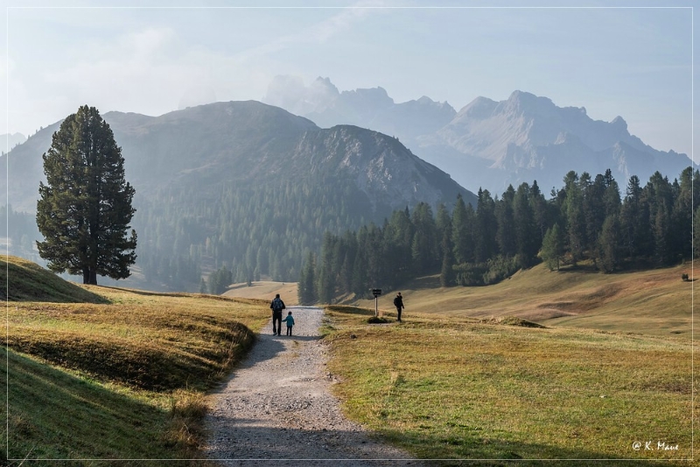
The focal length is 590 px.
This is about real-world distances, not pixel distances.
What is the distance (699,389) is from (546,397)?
8015mm

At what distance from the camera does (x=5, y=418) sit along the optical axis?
469 inches

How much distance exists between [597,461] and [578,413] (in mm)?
5367

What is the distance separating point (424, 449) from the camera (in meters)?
15.9

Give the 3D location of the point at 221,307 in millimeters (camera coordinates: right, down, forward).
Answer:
(-12103, 7022, 55438)

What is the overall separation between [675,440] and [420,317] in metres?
42.0

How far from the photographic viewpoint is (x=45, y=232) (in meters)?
64.3

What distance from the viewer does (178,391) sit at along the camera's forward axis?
22078mm

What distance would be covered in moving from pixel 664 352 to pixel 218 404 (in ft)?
96.8

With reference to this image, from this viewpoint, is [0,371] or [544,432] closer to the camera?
[0,371]

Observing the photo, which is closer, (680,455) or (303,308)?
(680,455)

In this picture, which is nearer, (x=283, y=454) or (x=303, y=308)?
(x=283, y=454)

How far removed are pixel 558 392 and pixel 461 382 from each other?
397cm

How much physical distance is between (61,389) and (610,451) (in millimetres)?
15738

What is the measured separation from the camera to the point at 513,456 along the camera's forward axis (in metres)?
15.5

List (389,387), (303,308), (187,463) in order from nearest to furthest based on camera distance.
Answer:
1. (187,463)
2. (389,387)
3. (303,308)

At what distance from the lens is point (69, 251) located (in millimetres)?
63250

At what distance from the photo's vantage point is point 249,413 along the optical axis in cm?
2014

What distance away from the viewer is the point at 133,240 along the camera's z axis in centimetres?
6969

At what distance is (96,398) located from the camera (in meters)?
18.0

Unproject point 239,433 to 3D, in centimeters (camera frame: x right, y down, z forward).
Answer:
(-333, 599, 1764)

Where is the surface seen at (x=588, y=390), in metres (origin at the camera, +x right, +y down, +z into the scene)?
(10.09, 6.63, 24.84)

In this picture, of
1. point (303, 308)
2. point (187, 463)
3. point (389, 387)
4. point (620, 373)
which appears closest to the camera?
point (187, 463)
